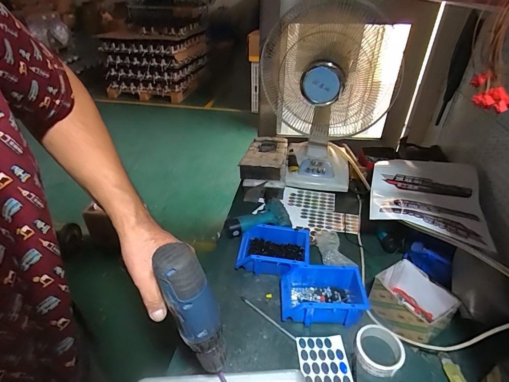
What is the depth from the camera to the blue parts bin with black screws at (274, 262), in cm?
80.9
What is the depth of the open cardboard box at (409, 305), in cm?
66.8
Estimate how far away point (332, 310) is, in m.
0.670
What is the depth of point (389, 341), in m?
0.605
